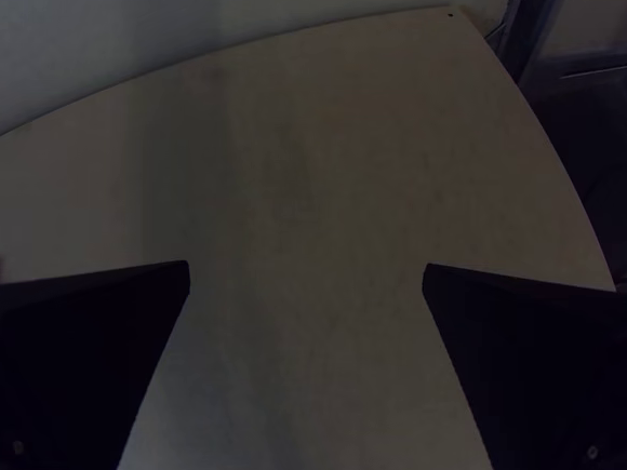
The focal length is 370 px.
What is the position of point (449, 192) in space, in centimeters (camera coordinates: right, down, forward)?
(11.8, -3.4, 30.8)

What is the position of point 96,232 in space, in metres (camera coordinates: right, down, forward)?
(-0.212, 0.005, 0.322)

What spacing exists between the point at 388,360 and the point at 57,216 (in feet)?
1.16

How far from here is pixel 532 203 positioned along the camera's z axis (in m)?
0.30

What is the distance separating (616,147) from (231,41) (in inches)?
68.17

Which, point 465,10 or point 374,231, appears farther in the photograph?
point 465,10

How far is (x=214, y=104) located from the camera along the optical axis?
14.12 inches

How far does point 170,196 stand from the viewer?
329 mm

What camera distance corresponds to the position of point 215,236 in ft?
1.03

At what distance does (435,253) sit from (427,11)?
0.31 meters

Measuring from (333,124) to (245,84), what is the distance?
10.8 centimetres

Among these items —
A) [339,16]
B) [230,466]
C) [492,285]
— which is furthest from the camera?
[339,16]

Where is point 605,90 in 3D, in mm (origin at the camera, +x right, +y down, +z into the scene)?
(1494, -657, 1339)

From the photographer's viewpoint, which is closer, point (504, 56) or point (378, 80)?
point (378, 80)

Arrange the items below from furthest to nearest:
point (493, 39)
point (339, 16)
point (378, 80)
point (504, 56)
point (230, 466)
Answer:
1. point (504, 56)
2. point (493, 39)
3. point (339, 16)
4. point (378, 80)
5. point (230, 466)

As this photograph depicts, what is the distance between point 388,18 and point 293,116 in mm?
182

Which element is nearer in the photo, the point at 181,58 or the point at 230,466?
the point at 230,466

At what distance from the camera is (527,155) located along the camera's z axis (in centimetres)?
31.1

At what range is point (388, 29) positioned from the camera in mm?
376

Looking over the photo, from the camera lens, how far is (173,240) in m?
0.31

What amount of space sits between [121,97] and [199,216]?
0.20 meters

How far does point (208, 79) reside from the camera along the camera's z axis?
0.37 meters

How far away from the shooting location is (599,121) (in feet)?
4.24
